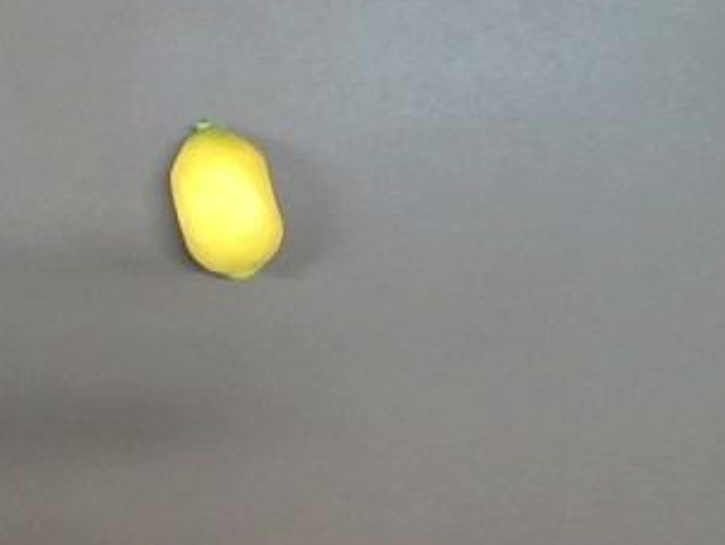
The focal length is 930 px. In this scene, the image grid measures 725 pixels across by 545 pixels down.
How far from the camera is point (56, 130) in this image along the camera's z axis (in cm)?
55.5

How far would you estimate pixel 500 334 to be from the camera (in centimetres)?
59.2

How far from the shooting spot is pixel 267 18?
21.85 inches

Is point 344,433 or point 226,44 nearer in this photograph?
point 226,44

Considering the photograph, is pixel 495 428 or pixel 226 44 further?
pixel 495 428

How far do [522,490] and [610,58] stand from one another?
0.271 metres

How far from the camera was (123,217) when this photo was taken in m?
0.566

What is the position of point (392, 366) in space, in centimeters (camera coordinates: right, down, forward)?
(1.8, 6.0, 59.0)

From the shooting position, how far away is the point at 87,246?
567mm

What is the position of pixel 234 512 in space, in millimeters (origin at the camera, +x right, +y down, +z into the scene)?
(-85, 158, 597)

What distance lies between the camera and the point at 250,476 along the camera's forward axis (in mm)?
595

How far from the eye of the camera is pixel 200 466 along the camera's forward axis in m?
0.592

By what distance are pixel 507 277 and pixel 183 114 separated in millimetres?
221

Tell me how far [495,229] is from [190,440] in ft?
0.765

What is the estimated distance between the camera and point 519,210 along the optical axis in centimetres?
58.2

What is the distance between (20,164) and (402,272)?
0.243 m

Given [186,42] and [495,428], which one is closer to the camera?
[186,42]

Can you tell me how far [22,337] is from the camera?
0.572m

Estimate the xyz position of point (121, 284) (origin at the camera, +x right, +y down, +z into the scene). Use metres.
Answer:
(-0.151, 0.008, 0.571)

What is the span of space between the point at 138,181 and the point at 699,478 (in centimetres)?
40.4

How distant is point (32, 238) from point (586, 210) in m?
0.340
